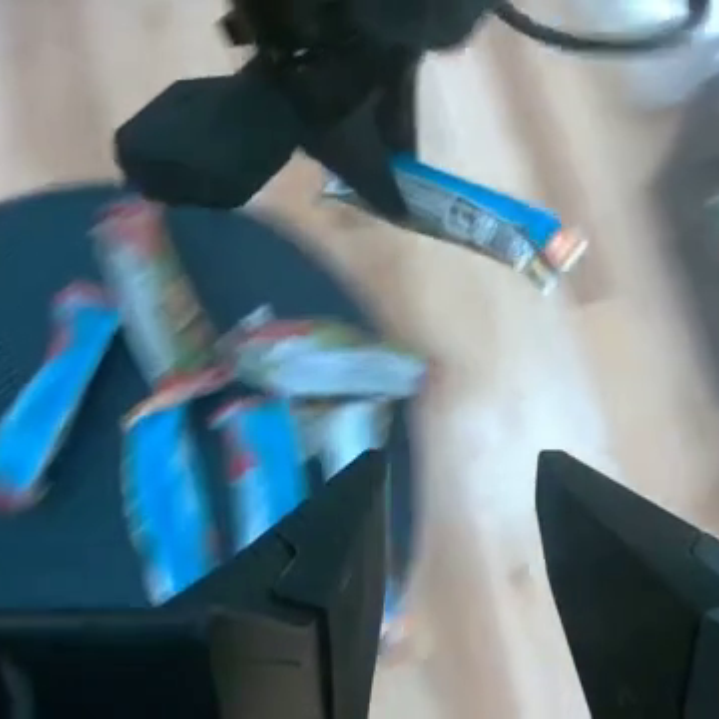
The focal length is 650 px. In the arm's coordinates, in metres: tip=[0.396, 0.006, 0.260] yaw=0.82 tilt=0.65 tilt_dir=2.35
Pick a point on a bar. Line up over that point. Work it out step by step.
Bar: at (466, 212)
Where the gripper would land: (410, 531)
Error right in the image: about 0.019 m
Error up in the image: about 0.127 m
Image right, in the arm's axes = (cos(yaw), sin(yaw)) = (cos(0.82), sin(0.82)) = (0.682, 0.731)
Image up, in the arm's axes = (-sin(yaw), cos(yaw)) = (-0.731, 0.682)
Move = error right * image right + error up * image up = 0.019 * (0.682, 0.731) + 0.127 * (-0.731, 0.682) = (-0.080, 0.101) m
Target = tip + move = (0.396, 0.006) + (-0.080, 0.101) = (0.316, 0.107) m
Length of the move = sqrt((-0.080)^2 + 0.101^2) = 0.129 m
Lined up before the move (within 0.02 m)? 0.129 >= 0.02, so no
